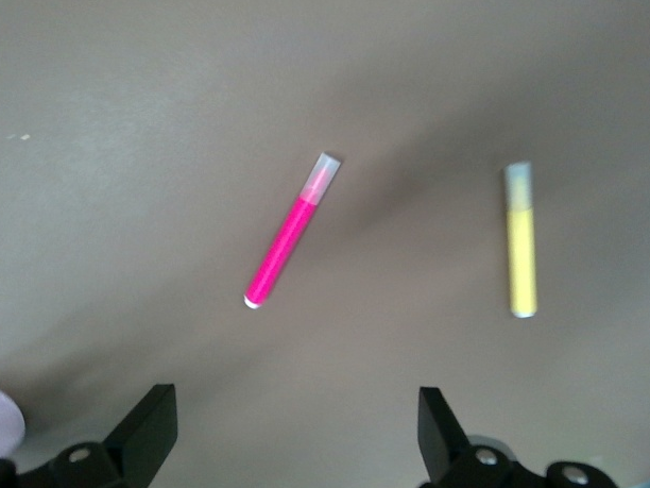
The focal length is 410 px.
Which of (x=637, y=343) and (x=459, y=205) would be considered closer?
(x=459, y=205)

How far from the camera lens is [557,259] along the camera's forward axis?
342mm

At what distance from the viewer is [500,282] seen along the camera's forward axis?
0.346m

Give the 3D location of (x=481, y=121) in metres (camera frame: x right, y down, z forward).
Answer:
(0.115, -0.089, 0.299)

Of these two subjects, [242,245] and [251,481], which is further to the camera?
[251,481]

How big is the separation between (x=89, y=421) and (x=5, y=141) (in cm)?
24.5

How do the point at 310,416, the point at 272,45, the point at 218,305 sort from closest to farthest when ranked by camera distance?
the point at 272,45 < the point at 218,305 < the point at 310,416

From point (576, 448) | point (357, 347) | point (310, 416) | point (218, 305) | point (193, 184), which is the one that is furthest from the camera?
point (576, 448)

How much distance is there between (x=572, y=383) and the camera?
1.277 ft

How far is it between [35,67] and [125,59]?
58 mm

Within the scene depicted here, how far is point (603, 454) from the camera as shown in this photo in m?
0.425

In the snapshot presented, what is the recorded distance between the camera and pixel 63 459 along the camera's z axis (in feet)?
0.337

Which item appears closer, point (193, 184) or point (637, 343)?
point (193, 184)

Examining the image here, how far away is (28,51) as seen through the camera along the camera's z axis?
0.871 ft

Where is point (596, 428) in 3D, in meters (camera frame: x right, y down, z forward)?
(0.277, 0.189, 0.412)

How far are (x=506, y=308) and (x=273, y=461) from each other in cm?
26.3

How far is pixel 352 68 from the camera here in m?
0.281

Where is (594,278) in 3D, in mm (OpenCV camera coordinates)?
(233, 30, 351)

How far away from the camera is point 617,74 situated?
0.962ft

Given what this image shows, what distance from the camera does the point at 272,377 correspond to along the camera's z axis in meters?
0.364

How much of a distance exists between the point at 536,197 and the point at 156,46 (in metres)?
0.298

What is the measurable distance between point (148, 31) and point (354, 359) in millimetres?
295

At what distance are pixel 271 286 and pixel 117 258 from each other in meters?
0.120
